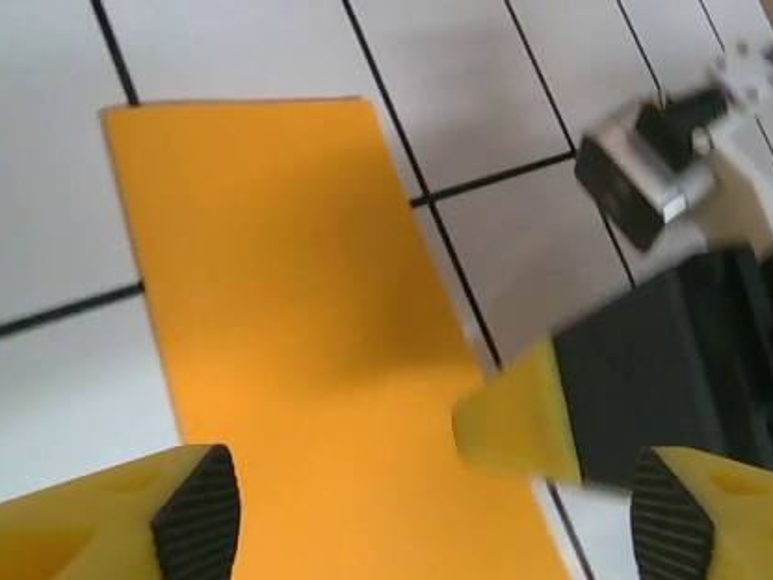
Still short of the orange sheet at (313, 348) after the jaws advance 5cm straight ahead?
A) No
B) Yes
B

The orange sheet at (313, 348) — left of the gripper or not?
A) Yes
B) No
A

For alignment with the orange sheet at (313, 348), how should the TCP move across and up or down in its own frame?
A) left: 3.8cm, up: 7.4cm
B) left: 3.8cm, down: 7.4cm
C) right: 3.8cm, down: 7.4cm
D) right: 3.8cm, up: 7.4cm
B

